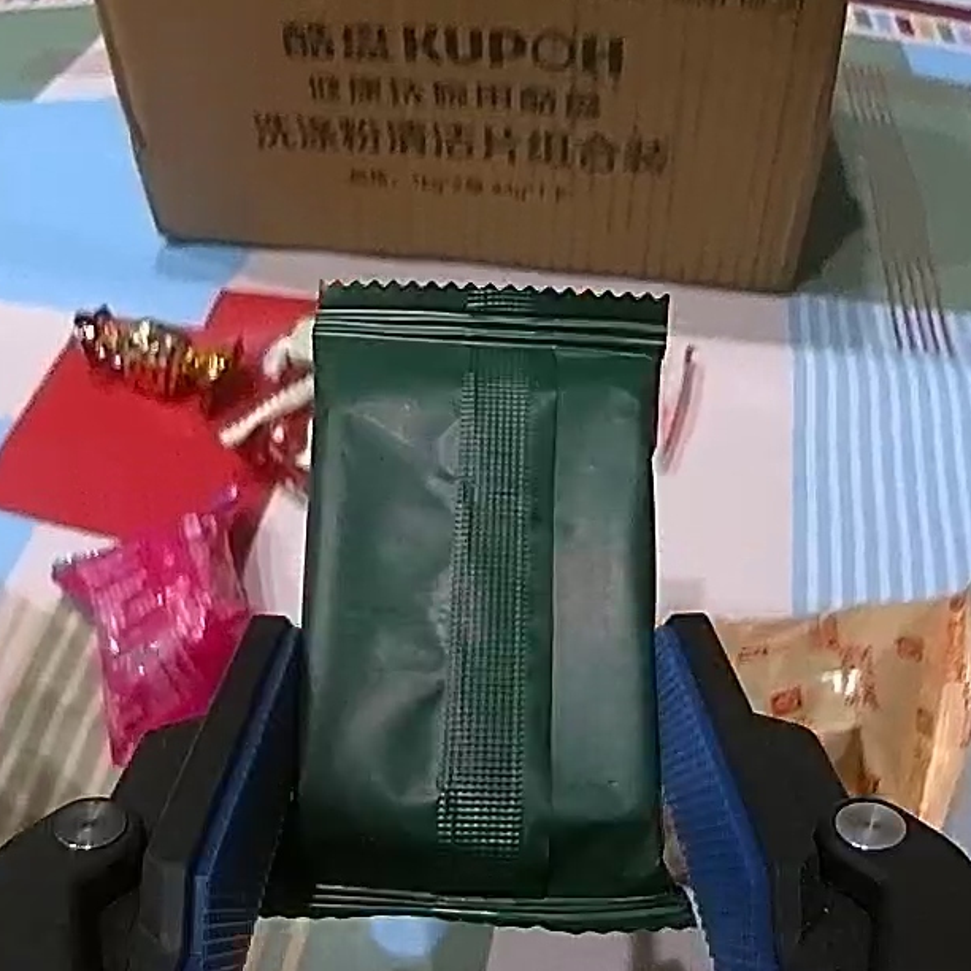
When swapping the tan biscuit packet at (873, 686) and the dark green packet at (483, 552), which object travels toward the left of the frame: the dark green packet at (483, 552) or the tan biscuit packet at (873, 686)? the tan biscuit packet
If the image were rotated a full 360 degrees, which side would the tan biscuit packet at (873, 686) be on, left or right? right
